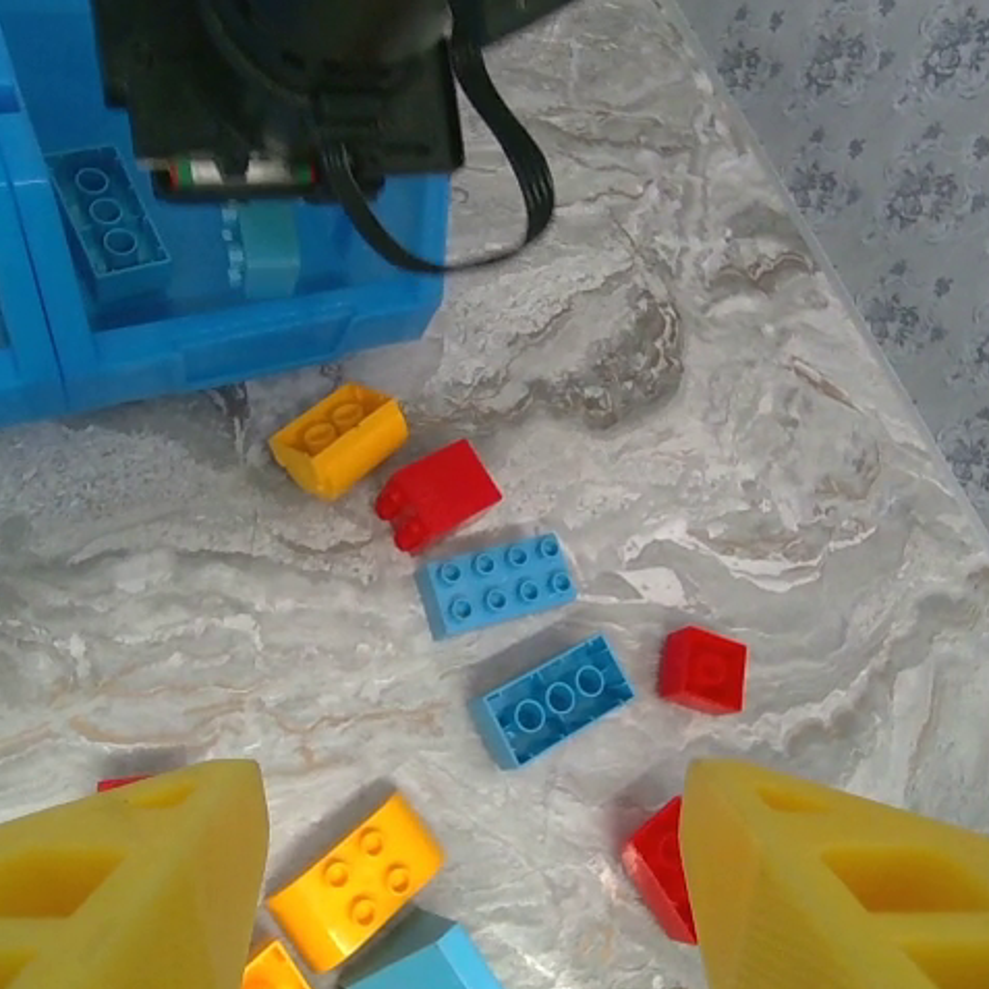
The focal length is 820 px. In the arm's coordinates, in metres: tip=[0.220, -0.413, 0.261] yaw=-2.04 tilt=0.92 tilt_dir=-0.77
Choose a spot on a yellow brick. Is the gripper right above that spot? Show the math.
Yellow brick: at (338, 438)
Where the gripper would land: (241, 843)
Offset right in the picture ≈ 0.018 m
Offset up in the picture ≈ 0.150 m
Picture right, in the arm's axes = (cos(yaw), sin(yaw)) = (cos(-2.04), sin(-2.04)) = (-0.452, -0.892)
Picture up, in the arm's axes = (-sin(yaw), cos(yaw)) = (0.892, -0.452)
Move = offset right · picture right + offset up · picture up = 0.018 · (-0.452, -0.892) + 0.150 · (0.892, -0.452) = (0.126, -0.084) m
New position = tip + move = (0.220, -0.413) + (0.126, -0.084) = (0.346, -0.497) m
Length of the move = √(0.126² + (-0.084)²) = 0.151 m
Lined up (within 0.02 m)? 0.151 ≥ 0.02, so no
